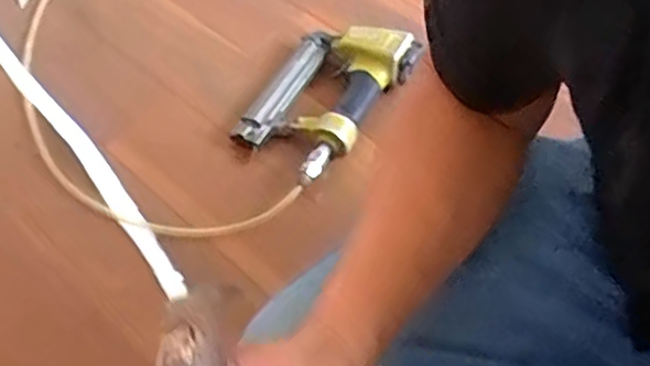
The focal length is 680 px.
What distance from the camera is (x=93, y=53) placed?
1.20 m

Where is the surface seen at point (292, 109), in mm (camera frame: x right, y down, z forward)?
(-43, -98, 906)

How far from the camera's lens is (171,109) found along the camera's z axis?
135.2cm

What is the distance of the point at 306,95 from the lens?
919 millimetres

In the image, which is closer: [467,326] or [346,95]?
[467,326]

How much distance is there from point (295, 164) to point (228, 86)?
0.66m

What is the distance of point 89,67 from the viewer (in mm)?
1194

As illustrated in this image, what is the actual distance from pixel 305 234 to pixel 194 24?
646 mm

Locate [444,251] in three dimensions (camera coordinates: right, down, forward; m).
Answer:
(0.079, 0.045, 0.447)

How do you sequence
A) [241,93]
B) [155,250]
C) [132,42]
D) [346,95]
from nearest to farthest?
[155,250] < [346,95] < [132,42] < [241,93]

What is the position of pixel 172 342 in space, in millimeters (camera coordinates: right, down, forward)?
(-65, 67, 287)

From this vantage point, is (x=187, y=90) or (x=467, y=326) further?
(x=187, y=90)

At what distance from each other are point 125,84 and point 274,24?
43.5 cm

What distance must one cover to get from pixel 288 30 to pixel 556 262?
1.19 m

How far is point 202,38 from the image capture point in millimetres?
1428

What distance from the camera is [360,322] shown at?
39.6 cm

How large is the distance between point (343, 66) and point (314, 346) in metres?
0.64

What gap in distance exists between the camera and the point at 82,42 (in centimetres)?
116.9

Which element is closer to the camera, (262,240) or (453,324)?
(453,324)

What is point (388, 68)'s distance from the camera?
903mm

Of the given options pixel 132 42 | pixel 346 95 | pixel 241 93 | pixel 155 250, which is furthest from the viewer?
pixel 241 93

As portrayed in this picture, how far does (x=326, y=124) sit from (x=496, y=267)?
38.6cm

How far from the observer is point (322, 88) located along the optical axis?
0.94 m
